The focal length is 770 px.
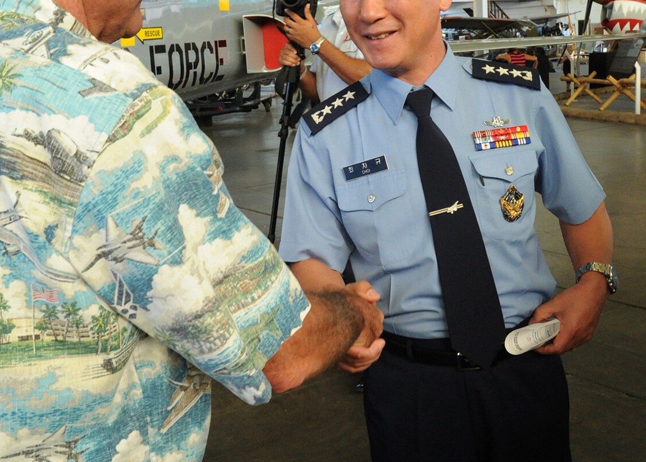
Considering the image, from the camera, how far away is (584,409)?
3.35 meters

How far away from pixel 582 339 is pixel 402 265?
0.45 m

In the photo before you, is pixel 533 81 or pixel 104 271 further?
pixel 533 81

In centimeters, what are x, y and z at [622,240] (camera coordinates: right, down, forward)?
(229, 7, 576)

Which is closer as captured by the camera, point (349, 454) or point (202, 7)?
point (349, 454)

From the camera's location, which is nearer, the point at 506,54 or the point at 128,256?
the point at 128,256

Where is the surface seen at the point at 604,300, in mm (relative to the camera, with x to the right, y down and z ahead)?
(655, 160, 1764)

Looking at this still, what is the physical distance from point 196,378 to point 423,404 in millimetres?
668

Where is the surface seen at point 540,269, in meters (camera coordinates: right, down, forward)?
(0.52, 0.09, 1.80)

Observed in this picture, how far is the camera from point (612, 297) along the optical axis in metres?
4.54

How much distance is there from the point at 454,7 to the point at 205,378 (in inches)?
1004

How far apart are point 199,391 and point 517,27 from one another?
18.0 metres

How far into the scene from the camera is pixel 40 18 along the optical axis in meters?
1.02

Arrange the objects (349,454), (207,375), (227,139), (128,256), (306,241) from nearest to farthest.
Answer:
(128,256)
(207,375)
(306,241)
(349,454)
(227,139)

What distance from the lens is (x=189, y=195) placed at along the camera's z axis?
96 cm

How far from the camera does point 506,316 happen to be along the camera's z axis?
1.72 m

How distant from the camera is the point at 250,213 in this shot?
23.4 feet

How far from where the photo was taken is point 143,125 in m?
0.92

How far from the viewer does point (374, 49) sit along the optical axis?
1718 millimetres

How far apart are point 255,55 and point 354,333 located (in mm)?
5629

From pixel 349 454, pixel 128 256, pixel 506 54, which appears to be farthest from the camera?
pixel 506 54

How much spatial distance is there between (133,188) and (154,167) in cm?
4

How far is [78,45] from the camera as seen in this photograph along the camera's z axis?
0.96 metres
